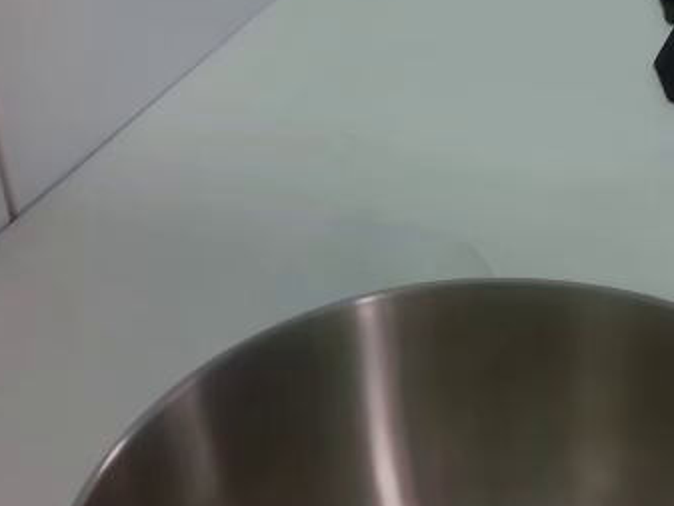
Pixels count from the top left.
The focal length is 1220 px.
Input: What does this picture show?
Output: It shows part of a shiny metal container, like a steel bowl or pot, on a pale surface next to a light tiled wall.
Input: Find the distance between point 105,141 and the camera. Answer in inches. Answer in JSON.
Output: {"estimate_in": 24.5}
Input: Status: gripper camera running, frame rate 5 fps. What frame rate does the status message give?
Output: The status message gives a frame rate of 5 fps.
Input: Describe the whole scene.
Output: A rounded metal container with a shiny inside fills much of the lower part of the view. Behind it is a plain, pale surface that meets a light wall with seams at the upper left. Small dark shapes poke in at the upper right edge.
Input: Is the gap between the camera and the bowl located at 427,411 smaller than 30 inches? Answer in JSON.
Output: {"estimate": true}
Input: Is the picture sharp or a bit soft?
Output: The picture is a bit soft, with little fine detail.
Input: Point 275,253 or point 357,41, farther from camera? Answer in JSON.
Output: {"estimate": "point 357,41"}
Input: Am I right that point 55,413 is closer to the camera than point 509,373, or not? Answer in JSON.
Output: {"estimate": false}
